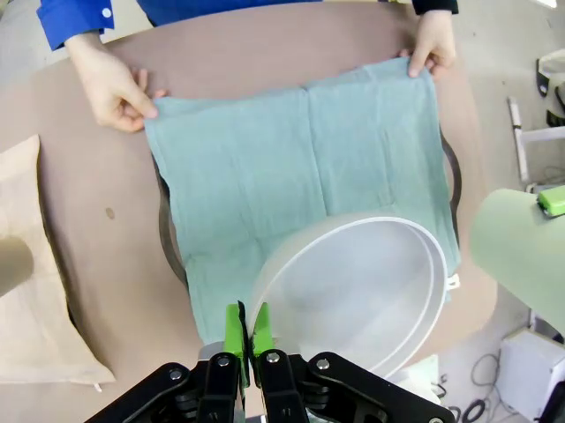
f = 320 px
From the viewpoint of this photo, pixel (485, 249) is 0.172 meters away.
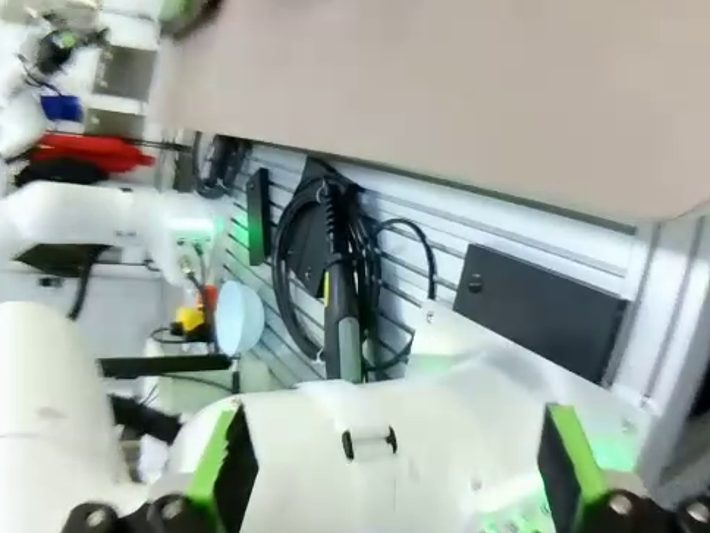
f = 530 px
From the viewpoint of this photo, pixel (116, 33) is 3.786 meters away.
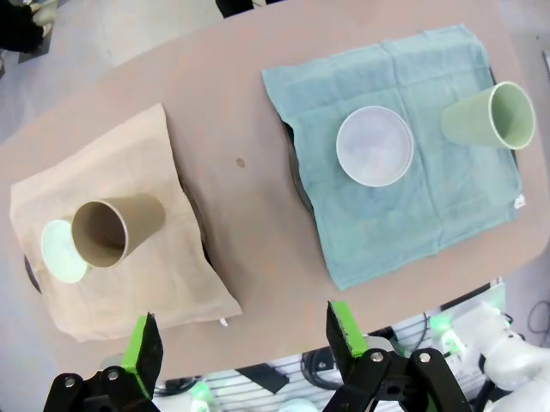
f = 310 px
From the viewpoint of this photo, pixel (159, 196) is 0.489 meters away.
